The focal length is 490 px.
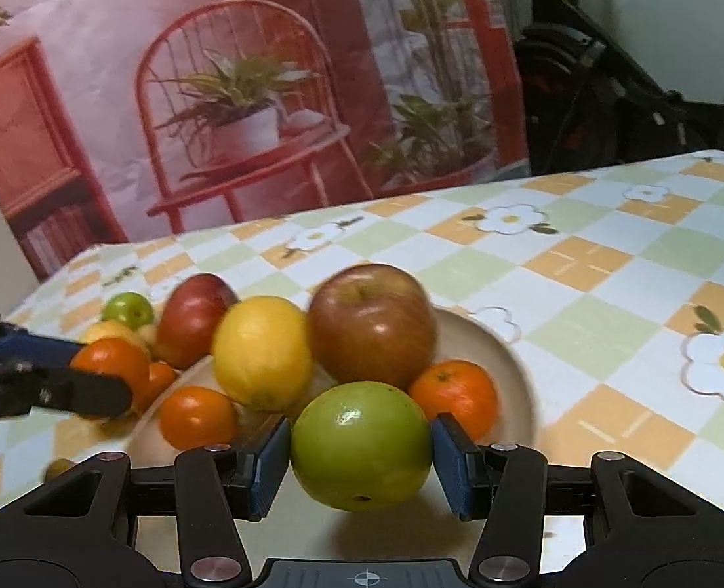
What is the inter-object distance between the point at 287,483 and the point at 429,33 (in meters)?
1.089

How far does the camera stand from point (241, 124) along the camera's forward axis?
0.926m

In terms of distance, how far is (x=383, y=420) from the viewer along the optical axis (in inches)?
5.03

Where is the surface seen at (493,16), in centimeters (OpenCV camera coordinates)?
(33.0, -70.2, 106.4)

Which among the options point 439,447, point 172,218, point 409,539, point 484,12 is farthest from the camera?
point 484,12

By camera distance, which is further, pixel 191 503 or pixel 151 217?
pixel 151 217

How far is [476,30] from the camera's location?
1062mm

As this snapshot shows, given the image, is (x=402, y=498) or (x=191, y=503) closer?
(x=191, y=503)

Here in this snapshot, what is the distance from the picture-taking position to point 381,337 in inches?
8.10

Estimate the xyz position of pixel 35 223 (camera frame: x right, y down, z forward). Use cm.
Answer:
(-63.6, -14.4, 79.6)

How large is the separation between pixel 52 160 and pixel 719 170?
3.346 feet

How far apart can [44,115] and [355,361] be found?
873 mm

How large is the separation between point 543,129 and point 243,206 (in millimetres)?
847

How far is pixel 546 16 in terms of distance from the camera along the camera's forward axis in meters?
1.069

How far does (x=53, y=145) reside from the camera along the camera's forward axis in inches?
30.13

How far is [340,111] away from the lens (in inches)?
39.75

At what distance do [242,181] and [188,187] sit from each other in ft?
0.374

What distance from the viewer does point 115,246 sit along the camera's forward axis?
2.133ft

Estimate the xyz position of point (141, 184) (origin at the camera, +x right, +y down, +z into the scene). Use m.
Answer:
(-0.431, -0.218, 0.880)

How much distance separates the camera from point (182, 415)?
223 mm

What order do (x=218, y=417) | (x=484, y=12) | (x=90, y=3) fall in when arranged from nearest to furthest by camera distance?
(x=218, y=417)
(x=90, y=3)
(x=484, y=12)

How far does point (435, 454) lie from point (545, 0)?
50.83 inches

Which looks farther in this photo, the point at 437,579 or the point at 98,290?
the point at 98,290
